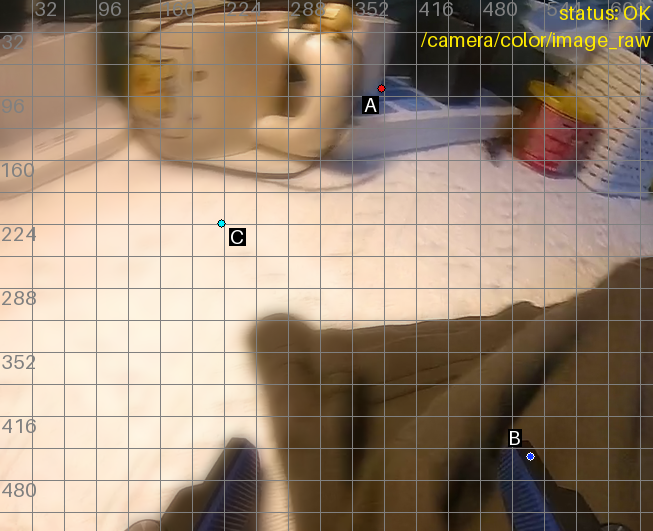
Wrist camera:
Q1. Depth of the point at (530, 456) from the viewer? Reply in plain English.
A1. Approximately 0.087 m.

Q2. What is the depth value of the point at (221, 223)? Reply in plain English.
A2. Somewhere near 0.193 m.

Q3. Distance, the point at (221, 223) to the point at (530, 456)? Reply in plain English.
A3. I'd say 0.157 m.

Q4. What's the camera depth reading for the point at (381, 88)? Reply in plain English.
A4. It's roughly 0.283 m from the lens.

